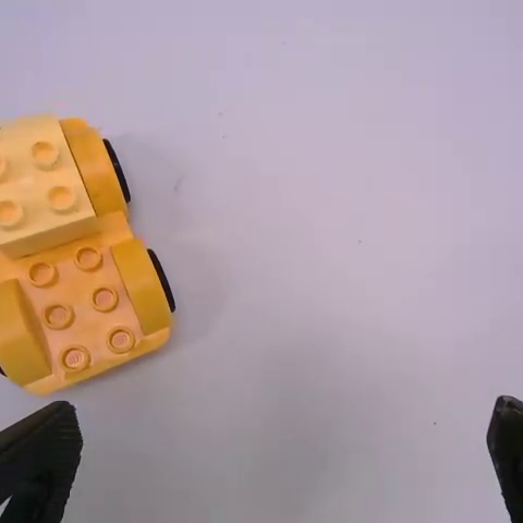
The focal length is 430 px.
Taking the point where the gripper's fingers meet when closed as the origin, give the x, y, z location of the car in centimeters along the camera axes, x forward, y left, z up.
(5.6, 7.8, 3.6)

